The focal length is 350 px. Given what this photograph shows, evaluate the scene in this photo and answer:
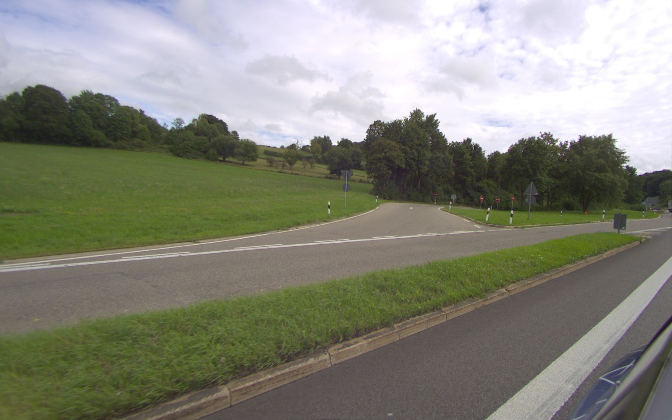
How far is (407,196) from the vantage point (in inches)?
2785

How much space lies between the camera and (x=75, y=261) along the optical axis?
7.90 metres

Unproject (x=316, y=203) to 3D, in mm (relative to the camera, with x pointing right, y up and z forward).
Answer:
(-1360, 224, 31830)

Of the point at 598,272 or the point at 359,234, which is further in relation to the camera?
the point at 359,234

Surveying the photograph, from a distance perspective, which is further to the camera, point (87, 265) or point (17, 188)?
point (17, 188)

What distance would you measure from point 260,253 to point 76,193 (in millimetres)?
17781

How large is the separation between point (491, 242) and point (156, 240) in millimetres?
12030

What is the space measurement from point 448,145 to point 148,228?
67.9 m

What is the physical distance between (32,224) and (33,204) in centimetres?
641

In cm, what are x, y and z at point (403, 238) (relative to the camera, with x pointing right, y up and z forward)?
(293, -126, 1413)

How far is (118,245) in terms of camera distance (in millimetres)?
10305

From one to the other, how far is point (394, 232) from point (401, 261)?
739 centimetres

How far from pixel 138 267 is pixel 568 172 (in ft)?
268

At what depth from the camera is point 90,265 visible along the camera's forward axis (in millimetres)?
7573

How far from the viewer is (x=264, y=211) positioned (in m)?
21.3

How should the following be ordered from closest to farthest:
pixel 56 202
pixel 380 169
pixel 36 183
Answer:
pixel 56 202 < pixel 36 183 < pixel 380 169

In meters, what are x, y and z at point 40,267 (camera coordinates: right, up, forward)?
(-6.10, -1.25, 7.29)

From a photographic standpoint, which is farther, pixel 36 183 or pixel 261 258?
pixel 36 183

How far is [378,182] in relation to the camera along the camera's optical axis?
6547 centimetres

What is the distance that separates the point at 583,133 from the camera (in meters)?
72.8

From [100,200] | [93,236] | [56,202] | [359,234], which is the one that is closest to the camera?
[93,236]

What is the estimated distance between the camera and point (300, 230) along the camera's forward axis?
50.6ft

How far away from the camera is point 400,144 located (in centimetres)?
6483
